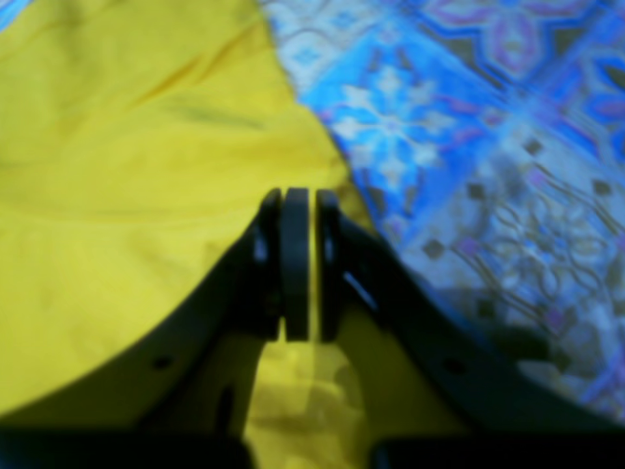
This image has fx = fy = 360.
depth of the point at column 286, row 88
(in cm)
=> 18.2
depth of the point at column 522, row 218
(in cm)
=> 16.1
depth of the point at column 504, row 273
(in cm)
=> 15.6
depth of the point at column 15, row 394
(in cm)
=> 16.1
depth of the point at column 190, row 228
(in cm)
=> 17.1
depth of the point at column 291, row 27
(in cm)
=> 18.9
